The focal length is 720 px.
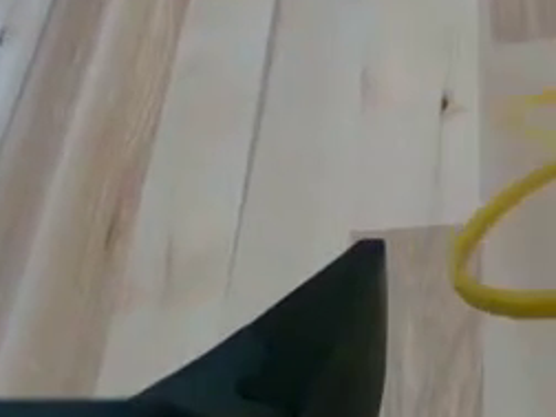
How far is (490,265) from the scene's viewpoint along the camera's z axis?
0.224 meters

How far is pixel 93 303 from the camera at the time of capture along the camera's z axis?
282 millimetres

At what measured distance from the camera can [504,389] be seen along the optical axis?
207 mm

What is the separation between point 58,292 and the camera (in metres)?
0.291

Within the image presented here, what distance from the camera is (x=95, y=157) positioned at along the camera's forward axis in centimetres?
31.6

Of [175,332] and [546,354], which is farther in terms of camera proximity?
[175,332]

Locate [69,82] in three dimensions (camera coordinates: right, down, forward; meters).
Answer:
(-0.092, -0.058, 0.344)

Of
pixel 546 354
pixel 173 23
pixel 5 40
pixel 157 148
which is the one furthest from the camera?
pixel 5 40

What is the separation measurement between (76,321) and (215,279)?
55mm

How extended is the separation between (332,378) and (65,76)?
30.5cm

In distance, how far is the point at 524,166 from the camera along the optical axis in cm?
23.4

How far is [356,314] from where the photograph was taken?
0.080 meters

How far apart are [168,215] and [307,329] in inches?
8.46

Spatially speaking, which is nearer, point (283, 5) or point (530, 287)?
point (530, 287)

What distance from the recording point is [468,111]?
0.828 ft

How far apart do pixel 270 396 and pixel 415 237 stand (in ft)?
0.599

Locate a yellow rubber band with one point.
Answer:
(535, 239)

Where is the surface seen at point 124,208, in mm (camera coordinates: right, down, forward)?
(-58, -1, 297)
